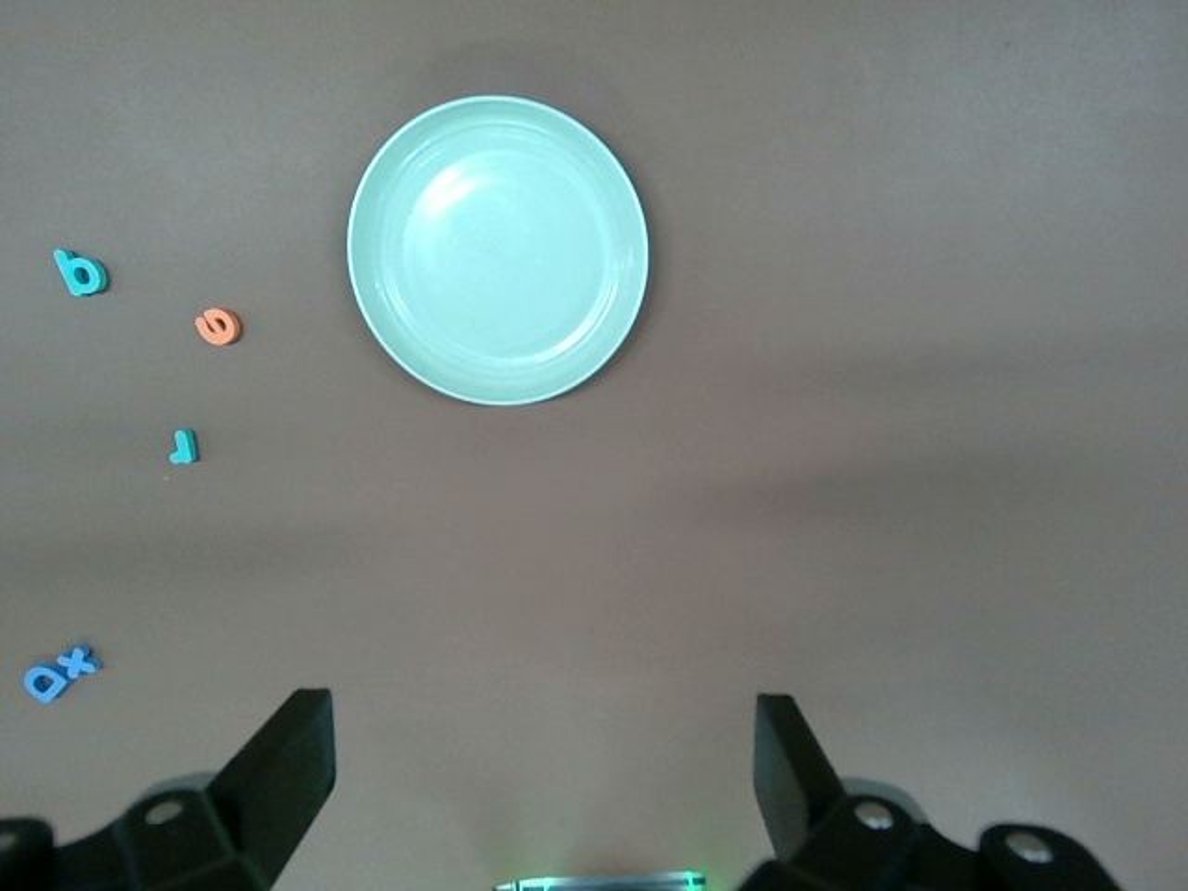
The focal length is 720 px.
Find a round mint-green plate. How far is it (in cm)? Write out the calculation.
Position in the image: (496, 232)
Edges: (497, 97), (497, 403)
Span in the image = 403 − 97 = 306 px
Real span ≈ 19.9 cm
Depth = focal length × real span ÷ span in the image = 720 × 19.9 ÷ 306 = 46.8 cm
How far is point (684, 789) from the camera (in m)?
0.635
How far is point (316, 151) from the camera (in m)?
0.478
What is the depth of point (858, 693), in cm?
60.7
